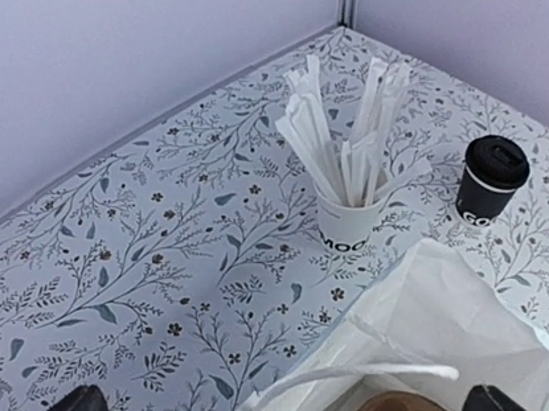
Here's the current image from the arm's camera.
How much more distant from the viewpoint is pixel [368, 41] than pixel [68, 319]?
(1) 41.1 centimeters
(2) 19.9 centimeters
(3) 174.9 centimeters
(4) 84.8 centimeters

(1) 41.1 centimeters

Check whether pixel [246, 128] lies at a greater depth than pixel [11, 65].
(1) Yes
(2) No

(1) Yes

How far is pixel [97, 205] located from pixel [368, 41]?
(1) 6.4 centimeters
(2) 30.2 centimeters
(3) 13.9 centimeters
(4) 65.4 centimeters

(4) 65.4 centimeters

Quick one: depth of pixel [74, 119]?
(1) 30.3 centimeters
(2) 65.3 centimeters
(3) 14.1 centimeters
(4) 140.7 centimeters

(2) 65.3 centimeters

In this photo, does pixel [97, 205] lie less than 100 centimeters from the point the shot was taken from?
(1) No
(2) Yes

(2) Yes

Tell me the distance between the camera and pixel [12, 152].
(1) 59.6 centimeters
(2) 33.8 centimeters
(3) 184.8 centimeters
(4) 104.9 centimeters

(1) 59.6 centimeters

Estimate, in the real 3D scene, the distance from pixel [74, 119] to pixel [246, 128].
(1) 28.1 centimeters
(2) 12.9 centimeters

(1) 28.1 centimeters

